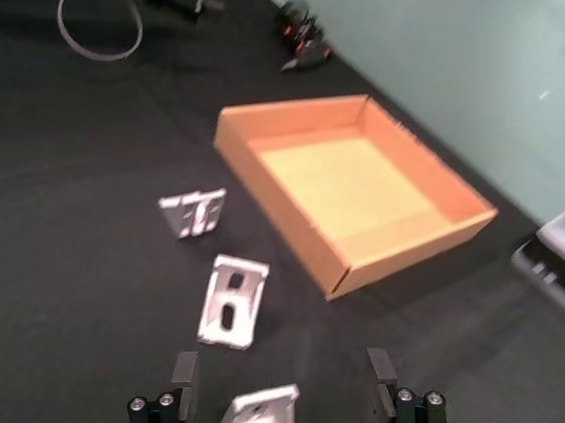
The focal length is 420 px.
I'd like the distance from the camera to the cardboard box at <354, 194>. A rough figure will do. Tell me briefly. 417 mm from the camera.
